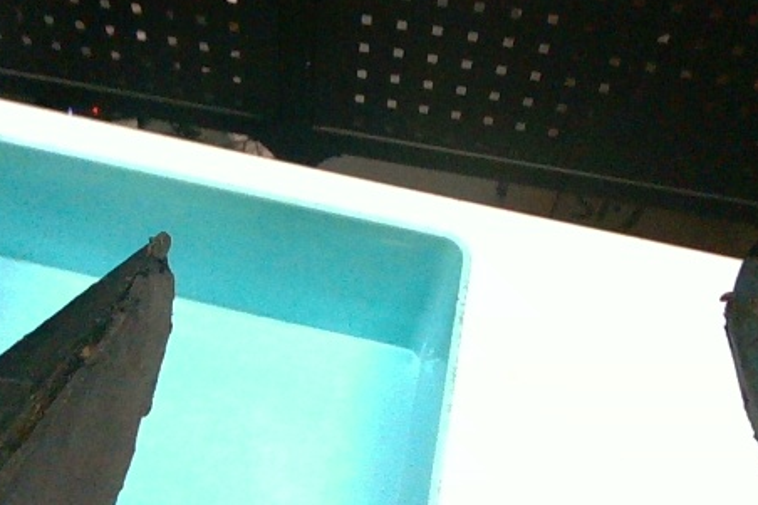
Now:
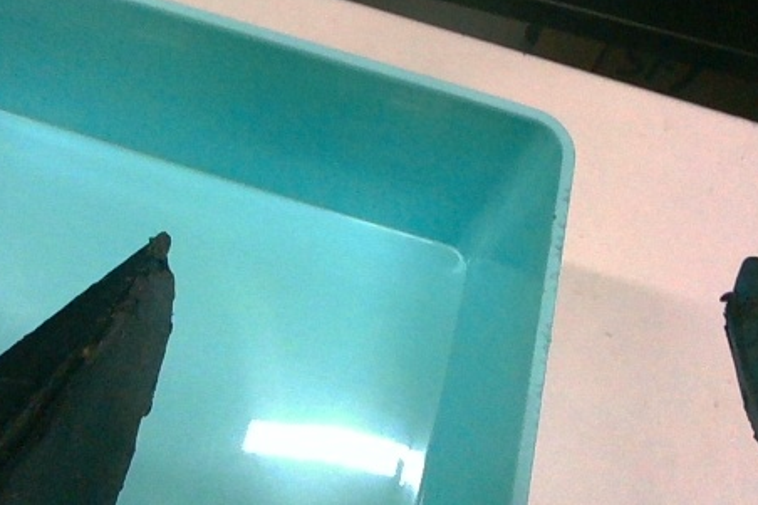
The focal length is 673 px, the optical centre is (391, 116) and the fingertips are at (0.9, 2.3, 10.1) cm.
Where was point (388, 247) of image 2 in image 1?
[359, 353]
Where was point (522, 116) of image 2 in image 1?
[434, 237]
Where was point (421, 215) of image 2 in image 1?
[380, 325]
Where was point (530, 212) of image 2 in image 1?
[448, 307]
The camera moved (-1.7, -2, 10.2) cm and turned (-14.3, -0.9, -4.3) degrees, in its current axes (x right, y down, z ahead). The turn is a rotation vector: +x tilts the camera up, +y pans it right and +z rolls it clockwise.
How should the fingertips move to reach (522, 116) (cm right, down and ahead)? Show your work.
Match in image 1: (434, 237)
Lens distortion: small
With the camera's turn undone = (434, 237) rotated by (14.3, 0.9, 4.3) degrees = (441, 71)
Shift in x = 441 − 522 = -81 px
Pixels from centre = 441 − 391 = 50 px
Depth = (focal length × move right − pixels from centre × move ahead) ÷ shift = (673 × (-1.7) − 50 × 10.2) ÷ (-81) = (-1144.1 − 510) ÷ (-81) = -1654.1 ÷ (-81) = 20.4 cm
Right of the camera = (x − centre x) × depth ÷ focal length = (522 − 391) × 20.4 ÷ 673 = 4.0 cm
Down from the camera = (y − centre y) × depth ÷ focal length = (116 − 116) × 20.4 ÷ 673 = 0.0 cm
Offset = (right, down, depth) − fingertips = (4.0, 0.0, 20.4) − (0.9, 2.3, 10.1) = (3.1, -2.3, 10.3) cm
Is that point where the fingertips would close? no
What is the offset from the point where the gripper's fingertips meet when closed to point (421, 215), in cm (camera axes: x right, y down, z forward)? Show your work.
Match in image 1: (380, 325)
Lens distortion: small
With the camera's turn undone = (380, 325) rotated by (14.3, 0.9, 4.3) degrees = (382, 150)
Shift in y = 150 − 215 = -65 px
Pixels from centre = 150 − 116 = 34 px
Depth = (focal length × move down − pixels from centre × move ahead) ÷ shift = (673 × (-2) − 34 × 10.2) ÷ (-65) = (-1346 − 346.8) ÷ (-65) = -1692.8 ÷ (-65) = 26.0 cm
Right of the camera = (x − centre x) × depth ÷ focal length = (421 − 391) × 26.0 ÷ 673 = 1.2 cm
Down from the camera = (y − centre y) × depth ÷ focal length = (215 − 116) × 26.0 ÷ 673 = 3.8 cm
Offset = (right, down, depth) − fingertips = (1.2, 3.8, 26.0) − (0.9, 2.3, 10.1) = (0.3, 1.5, 15.9) cm
Is that point where the fingertips would close? no
